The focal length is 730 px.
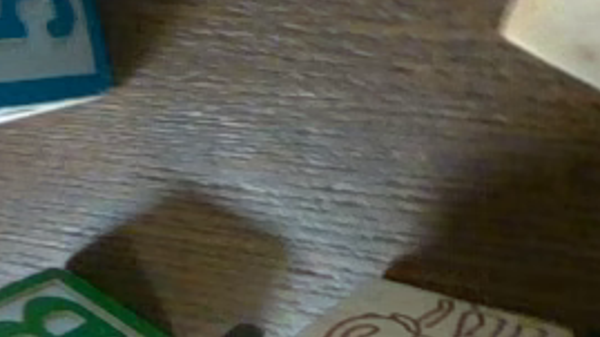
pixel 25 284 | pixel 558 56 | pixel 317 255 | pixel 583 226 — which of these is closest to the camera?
pixel 558 56

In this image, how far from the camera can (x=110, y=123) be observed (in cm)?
13.4

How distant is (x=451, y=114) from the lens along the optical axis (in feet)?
0.330

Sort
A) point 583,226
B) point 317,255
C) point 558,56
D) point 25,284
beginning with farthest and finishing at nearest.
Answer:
point 25,284 → point 317,255 → point 583,226 → point 558,56

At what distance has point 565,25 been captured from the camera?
0.061 metres

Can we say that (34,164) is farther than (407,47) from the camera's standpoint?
Yes

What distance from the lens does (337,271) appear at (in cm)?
11.6

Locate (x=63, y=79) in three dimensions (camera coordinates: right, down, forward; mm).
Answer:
(-37, -15, 121)

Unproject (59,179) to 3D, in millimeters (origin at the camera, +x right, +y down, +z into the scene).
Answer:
(-44, 2, 144)

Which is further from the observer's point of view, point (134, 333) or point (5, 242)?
point (5, 242)

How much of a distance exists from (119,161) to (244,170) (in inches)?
1.04

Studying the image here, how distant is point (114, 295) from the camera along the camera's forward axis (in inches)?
5.58

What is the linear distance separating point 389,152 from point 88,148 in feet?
0.195

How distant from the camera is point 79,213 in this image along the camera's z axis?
143mm

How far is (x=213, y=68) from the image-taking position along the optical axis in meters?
0.120

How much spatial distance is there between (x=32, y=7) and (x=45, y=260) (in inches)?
2.09

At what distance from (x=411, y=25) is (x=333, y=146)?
0.022 m

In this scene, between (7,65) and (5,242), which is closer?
(7,65)

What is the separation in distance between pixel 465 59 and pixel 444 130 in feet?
0.035

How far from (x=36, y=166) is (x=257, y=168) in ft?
0.163

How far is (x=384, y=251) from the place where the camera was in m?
0.110

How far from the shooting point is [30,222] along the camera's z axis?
0.492 ft

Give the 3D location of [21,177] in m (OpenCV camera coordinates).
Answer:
(-0.052, 0.001, 0.149)
